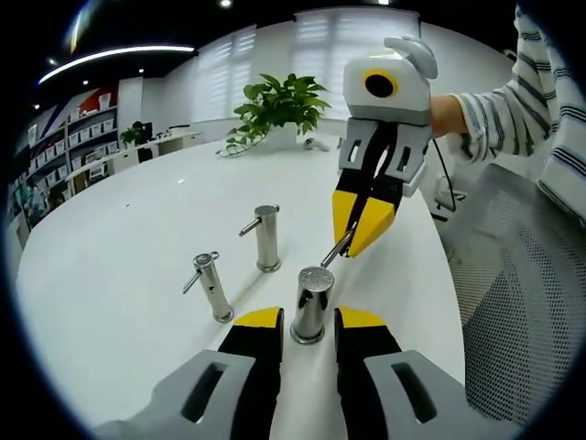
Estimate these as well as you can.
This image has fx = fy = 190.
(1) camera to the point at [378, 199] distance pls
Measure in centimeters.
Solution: I'd say 13.4 cm.
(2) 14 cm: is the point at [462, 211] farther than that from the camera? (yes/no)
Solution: yes
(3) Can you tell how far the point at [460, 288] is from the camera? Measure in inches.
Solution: Close to 7.3 in.
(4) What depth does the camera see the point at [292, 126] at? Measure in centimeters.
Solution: 71.7 cm.
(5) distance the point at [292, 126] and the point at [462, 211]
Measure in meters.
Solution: About 0.680 m.
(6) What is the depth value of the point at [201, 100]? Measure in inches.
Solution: Depth: 107.8 in.
